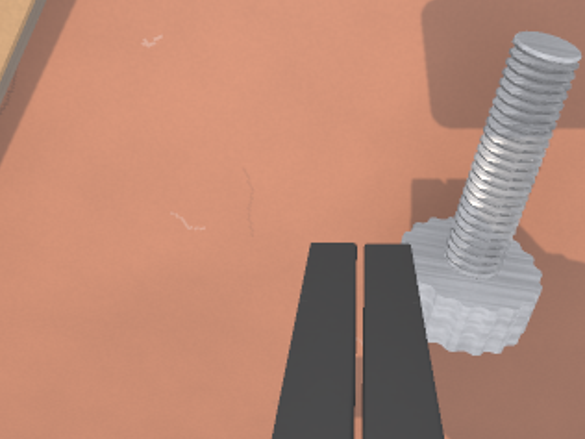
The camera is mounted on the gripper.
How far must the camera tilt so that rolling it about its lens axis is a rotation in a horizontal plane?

35°

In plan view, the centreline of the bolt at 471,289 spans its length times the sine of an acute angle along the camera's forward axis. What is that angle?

81°

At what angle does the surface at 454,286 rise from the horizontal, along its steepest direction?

90°

